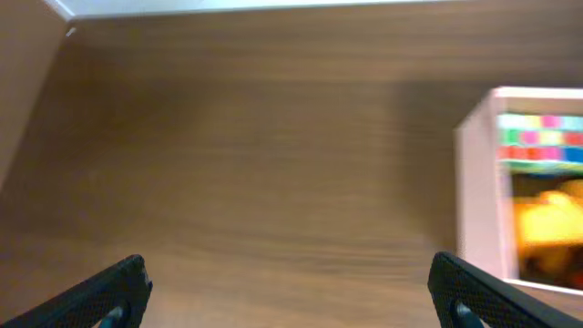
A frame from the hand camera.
Tell me the sideways distance I'd have to cover to line up with the duck at <551, 205>.

Compared with the fingertips, the duck at <551, 205> sits off to the side by 25.5 centimetres right.

is the cube at <542, 137> on the gripper's right side

Yes.

how far do the fingers have to go forward to get to the cube at <542, 137>

In the pointing direction, the distance still to close between the jaws and the cube at <542, 137> is 22.7 centimetres.

